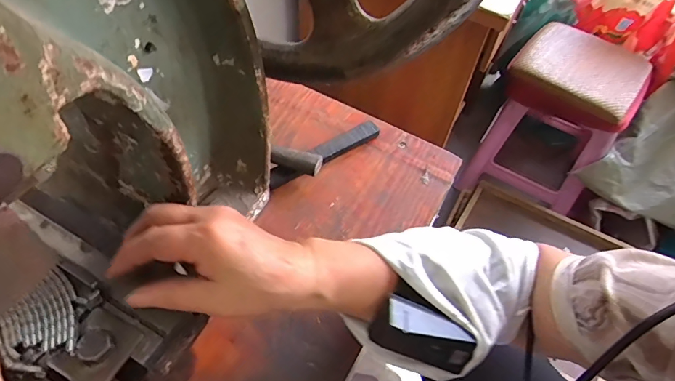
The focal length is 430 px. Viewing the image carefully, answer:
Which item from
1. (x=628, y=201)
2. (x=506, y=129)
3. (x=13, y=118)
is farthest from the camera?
(x=506, y=129)

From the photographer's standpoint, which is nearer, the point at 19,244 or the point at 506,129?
the point at 19,244

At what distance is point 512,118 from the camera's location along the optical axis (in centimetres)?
127.1

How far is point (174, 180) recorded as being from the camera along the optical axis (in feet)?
0.980

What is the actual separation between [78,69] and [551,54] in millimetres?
1230

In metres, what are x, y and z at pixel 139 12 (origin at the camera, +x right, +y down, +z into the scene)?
(-0.127, -0.114, 0.276)

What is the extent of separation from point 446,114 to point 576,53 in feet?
1.688

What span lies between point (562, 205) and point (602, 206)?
0.108m

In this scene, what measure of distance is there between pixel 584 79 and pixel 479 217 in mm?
429

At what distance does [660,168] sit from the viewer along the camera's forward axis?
111.2 centimetres

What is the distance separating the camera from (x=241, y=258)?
0.849 ft

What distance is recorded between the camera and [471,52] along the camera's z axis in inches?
31.45

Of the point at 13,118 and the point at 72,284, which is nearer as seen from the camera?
the point at 13,118

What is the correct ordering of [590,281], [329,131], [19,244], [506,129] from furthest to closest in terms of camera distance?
1. [506,129]
2. [329,131]
3. [590,281]
4. [19,244]

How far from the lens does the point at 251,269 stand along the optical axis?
0.260 m

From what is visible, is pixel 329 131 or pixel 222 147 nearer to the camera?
pixel 222 147

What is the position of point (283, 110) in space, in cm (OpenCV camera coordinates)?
(-6.8, -10.0, 53.7)

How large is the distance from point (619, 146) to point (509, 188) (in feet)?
1.009

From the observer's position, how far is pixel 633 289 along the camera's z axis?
0.271m

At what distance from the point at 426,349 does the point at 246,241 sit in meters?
0.134

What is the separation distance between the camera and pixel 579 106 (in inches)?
40.83

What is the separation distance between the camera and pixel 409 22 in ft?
0.939

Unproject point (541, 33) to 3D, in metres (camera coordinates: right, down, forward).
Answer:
(0.582, -0.448, 1.209)
